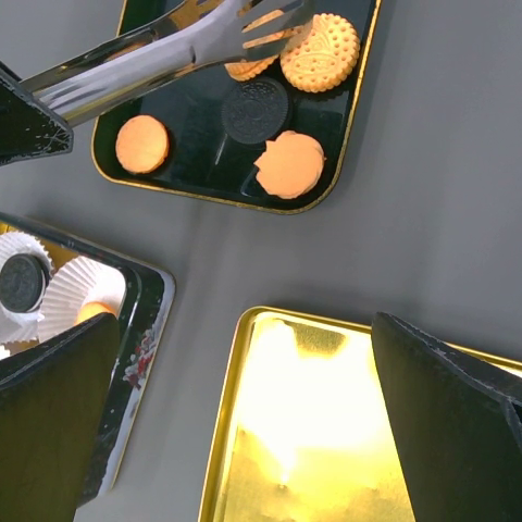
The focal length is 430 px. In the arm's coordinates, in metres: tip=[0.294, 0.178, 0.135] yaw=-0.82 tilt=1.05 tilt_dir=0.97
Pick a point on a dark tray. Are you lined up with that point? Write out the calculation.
Dark tray: at (207, 165)
Going straight down, the gripper lands at: (315, 322)
Error right in the image: about -0.073 m
Error up in the image: about 0.106 m
Image right, in the arm's axes = (cos(yaw), sin(yaw)) = (cos(-0.82), sin(-0.82)) = (0.682, -0.731)
Image up, in the arm's axes = (-sin(yaw), cos(yaw)) = (0.731, 0.682)
Move = error right * image right + error up * image up = -0.073 * (0.682, -0.731) + 0.106 * (0.731, 0.682) = (0.028, 0.126) m
Goal = tip + move = (0.294, 0.178) + (0.028, 0.126) = (0.322, 0.304) m
Length of the move = sqrt(0.028^2 + 0.126^2) = 0.129 m
Lined up (within 0.02 m)? 0.129 >= 0.02, so no
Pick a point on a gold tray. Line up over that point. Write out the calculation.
Gold tray: at (303, 450)
Going straight down, the gripper lands at: (315, 322)
Error right in the image: about -0.009 m
Error up in the image: about -0.078 m
Image right, in the arm's axes = (cos(yaw), sin(yaw)) = (cos(-0.82), sin(-0.82)) = (0.682, -0.731)
Image up, in the arm's axes = (-sin(yaw), cos(yaw)) = (0.731, 0.682)
Move = error right * image right + error up * image up = -0.009 * (0.682, -0.731) + (-0.078) * (0.731, 0.682) = (-0.063, -0.047) m
Goal = tip + move = (0.294, 0.178) + (-0.063, -0.047) = (0.231, 0.131) m
Length of the move = sqrt((-0.063)^2 + (-0.047)^2) = 0.079 m
Already lined up (within 0.02 m)? 0.079 >= 0.02, so no
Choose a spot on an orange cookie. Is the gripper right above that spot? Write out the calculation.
Orange cookie: at (318, 64)
Going straight down, the gripper lands at: (315, 322)
Error right in the image: about 0.009 m
Error up in the image: about 0.156 m
Image right, in the arm's axes = (cos(yaw), sin(yaw)) = (cos(-0.82), sin(-0.82)) = (0.682, -0.731)
Image up, in the arm's axes = (-sin(yaw), cos(yaw)) = (0.731, 0.682)
Move = error right * image right + error up * image up = 0.009 * (0.682, -0.731) + 0.156 * (0.731, 0.682) = (0.120, 0.100) m
Goal = tip + move = (0.294, 0.178) + (0.120, 0.100) = (0.414, 0.278) m
Length of the move = sqrt(0.120^2 + 0.100^2) = 0.156 m
Lined up (within 0.02 m)? 0.156 >= 0.02, so no
